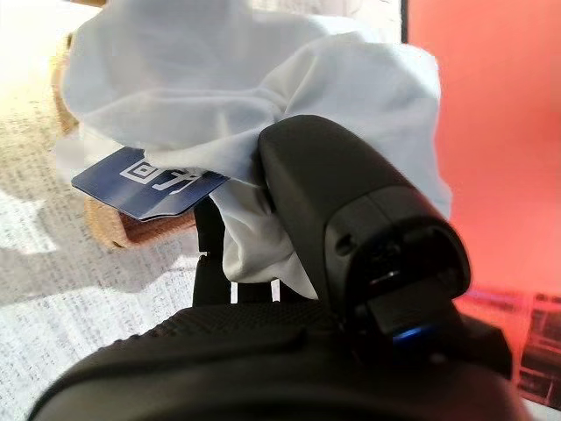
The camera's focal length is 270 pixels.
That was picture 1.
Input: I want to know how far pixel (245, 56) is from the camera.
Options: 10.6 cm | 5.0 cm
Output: 10.6 cm
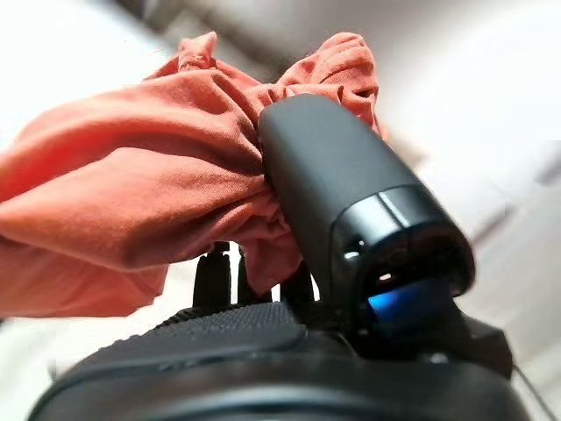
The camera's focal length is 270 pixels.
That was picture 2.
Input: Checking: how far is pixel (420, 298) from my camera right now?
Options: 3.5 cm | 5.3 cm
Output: 5.3 cm
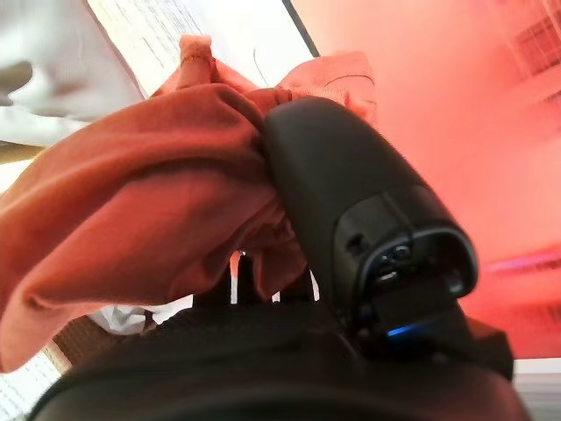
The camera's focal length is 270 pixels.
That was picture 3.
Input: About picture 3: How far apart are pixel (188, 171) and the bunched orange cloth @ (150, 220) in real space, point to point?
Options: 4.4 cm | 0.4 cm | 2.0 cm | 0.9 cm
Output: 2.0 cm
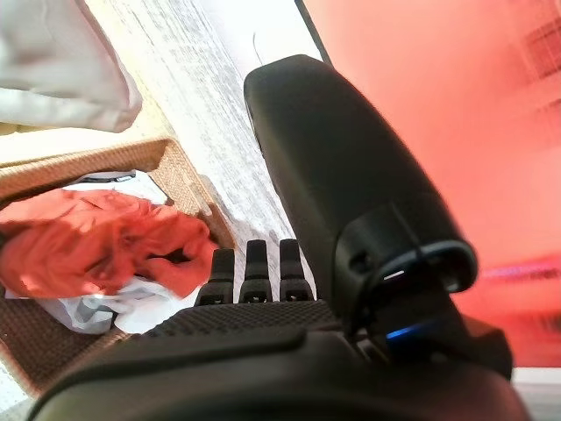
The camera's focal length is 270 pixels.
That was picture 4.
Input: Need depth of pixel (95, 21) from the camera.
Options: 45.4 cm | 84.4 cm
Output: 45.4 cm
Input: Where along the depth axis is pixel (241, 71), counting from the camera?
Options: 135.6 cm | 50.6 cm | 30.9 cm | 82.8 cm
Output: 135.6 cm
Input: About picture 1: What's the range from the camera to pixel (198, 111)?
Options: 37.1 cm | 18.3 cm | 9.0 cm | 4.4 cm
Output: 9.0 cm
